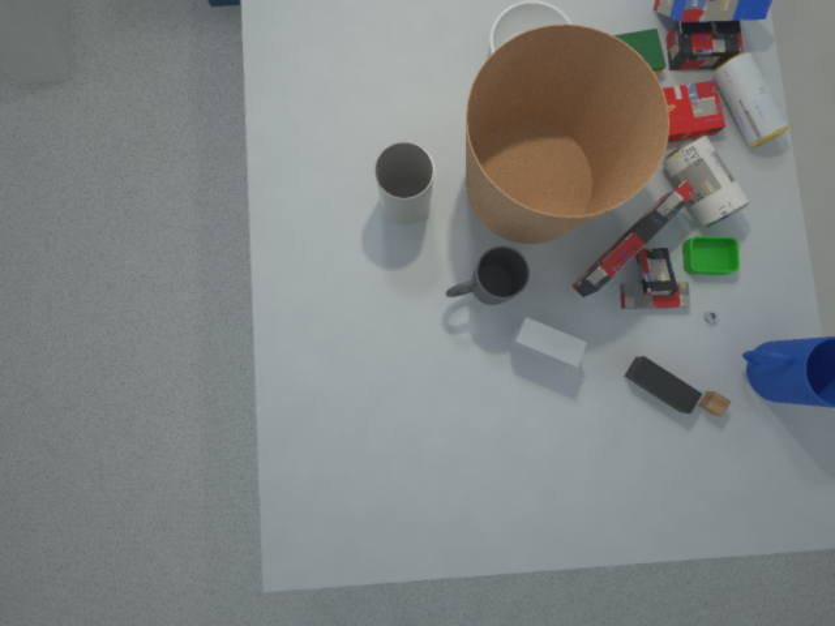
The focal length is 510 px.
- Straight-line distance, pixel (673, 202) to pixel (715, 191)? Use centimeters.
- About 6.6 cm.
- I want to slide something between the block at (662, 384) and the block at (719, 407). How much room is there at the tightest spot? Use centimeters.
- About 1.7 cm.
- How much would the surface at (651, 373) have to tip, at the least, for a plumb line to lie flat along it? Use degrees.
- About 90 deg.
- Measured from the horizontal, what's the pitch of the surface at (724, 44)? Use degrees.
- About 2 deg.
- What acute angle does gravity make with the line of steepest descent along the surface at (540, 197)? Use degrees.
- About 90 deg.
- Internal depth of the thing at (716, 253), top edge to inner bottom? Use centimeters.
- About 1.9 cm.
